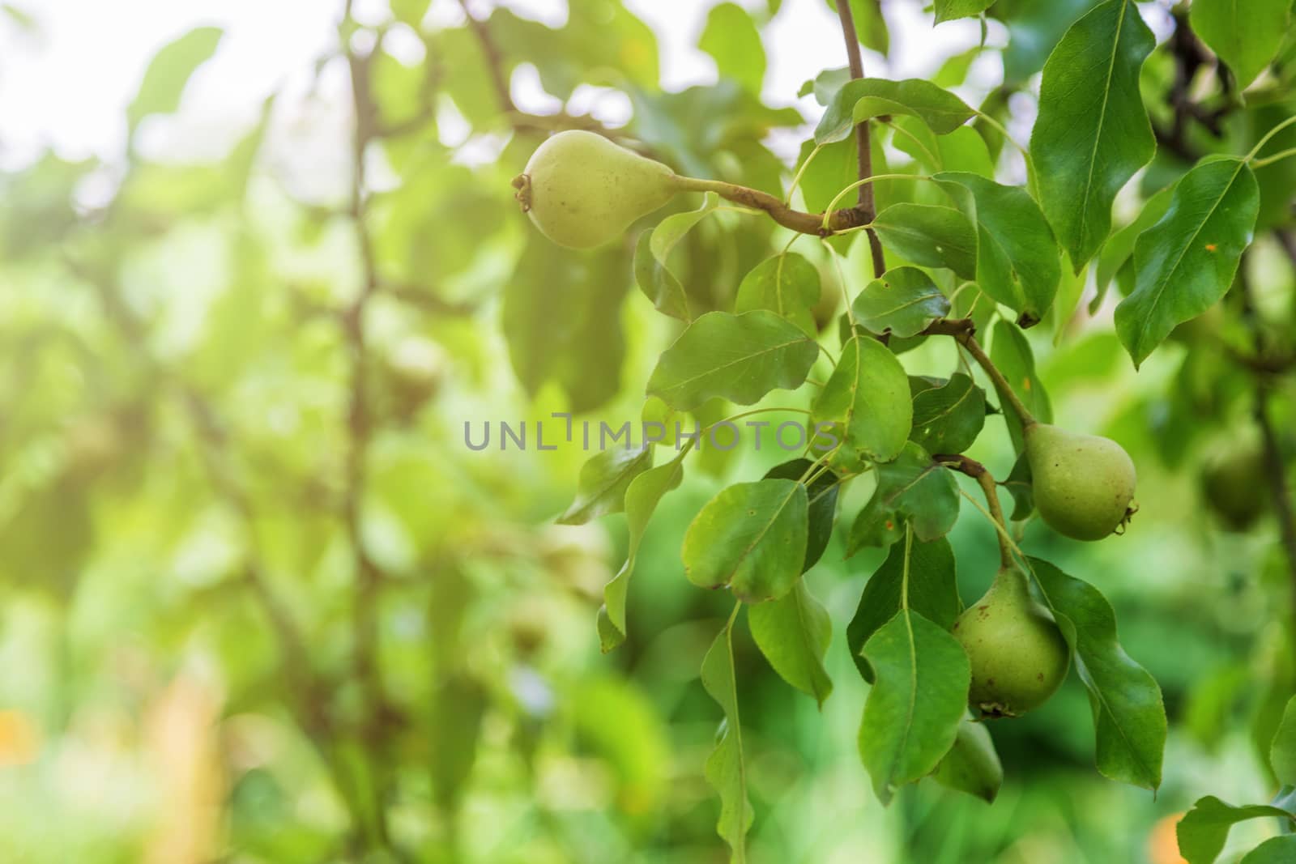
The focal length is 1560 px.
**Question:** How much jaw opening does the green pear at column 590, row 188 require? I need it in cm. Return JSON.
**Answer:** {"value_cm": 3.6}

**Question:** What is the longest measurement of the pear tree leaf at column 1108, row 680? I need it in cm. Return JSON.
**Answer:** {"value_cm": 7.4}

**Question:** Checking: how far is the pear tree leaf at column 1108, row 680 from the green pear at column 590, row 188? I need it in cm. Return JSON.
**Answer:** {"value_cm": 21.6}

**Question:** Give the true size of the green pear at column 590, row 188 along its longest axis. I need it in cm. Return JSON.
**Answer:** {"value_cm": 5.1}

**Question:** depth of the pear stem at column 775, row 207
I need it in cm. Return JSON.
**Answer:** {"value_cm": 47.8}

